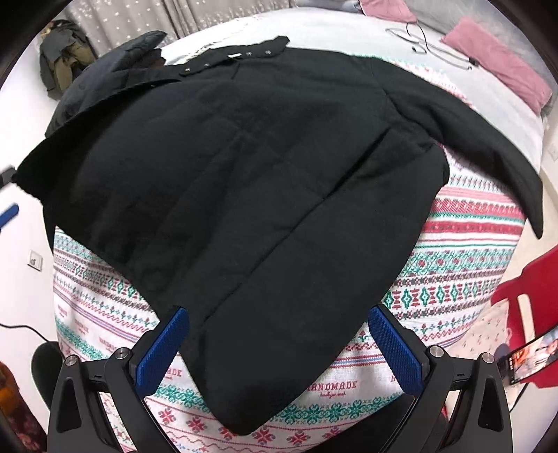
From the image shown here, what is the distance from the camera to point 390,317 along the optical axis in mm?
93

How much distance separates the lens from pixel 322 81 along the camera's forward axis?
27.0cm

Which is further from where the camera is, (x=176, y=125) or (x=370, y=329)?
(x=176, y=125)

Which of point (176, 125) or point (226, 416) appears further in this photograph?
point (176, 125)

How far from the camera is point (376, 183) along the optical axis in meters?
0.160

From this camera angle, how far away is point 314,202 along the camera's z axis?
16.5 cm

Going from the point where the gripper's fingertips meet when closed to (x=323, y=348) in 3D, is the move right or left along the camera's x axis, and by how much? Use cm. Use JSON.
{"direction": "right", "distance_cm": 2.7}

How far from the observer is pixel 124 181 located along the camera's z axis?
0.144m

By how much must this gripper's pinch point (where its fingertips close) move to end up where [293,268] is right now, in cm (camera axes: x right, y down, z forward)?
(0.9, -1.8, 1.8)

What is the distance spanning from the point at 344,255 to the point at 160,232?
5.82 inches

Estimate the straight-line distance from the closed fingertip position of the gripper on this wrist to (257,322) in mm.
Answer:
24

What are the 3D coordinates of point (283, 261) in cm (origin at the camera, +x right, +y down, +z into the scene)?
(0.3, 1.3, 15.1)

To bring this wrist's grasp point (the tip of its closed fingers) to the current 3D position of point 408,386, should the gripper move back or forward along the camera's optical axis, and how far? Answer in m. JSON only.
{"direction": "back", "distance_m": 0.070}

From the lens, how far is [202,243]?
0.170 m

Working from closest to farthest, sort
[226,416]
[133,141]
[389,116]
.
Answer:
[226,416]
[133,141]
[389,116]

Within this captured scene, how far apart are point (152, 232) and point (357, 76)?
1.254 ft

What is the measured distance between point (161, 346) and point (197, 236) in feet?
0.347

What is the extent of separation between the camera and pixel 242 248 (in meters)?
0.161

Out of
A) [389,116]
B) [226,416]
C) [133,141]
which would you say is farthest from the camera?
[389,116]

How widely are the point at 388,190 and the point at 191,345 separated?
0.196 metres

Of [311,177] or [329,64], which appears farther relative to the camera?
[329,64]

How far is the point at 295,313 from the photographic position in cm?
13.5

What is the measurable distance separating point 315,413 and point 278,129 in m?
0.246

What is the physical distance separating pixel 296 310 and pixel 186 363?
9.5 centimetres

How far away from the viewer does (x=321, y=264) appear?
14.4cm

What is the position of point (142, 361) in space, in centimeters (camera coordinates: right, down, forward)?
(-5.2, 4.6, 6.1)

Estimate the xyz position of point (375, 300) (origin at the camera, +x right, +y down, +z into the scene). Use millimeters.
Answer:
(64, 38, 130)
